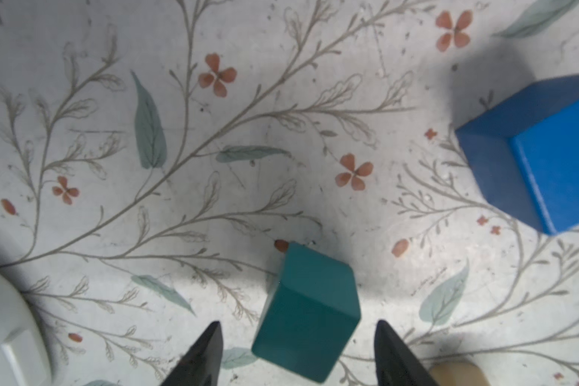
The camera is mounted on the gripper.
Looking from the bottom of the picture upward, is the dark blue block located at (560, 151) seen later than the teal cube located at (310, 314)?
yes

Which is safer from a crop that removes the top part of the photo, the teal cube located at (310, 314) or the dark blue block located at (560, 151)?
the teal cube

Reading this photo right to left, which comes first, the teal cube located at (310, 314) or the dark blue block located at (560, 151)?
the dark blue block

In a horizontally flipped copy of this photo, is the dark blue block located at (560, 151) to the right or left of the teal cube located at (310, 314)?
left

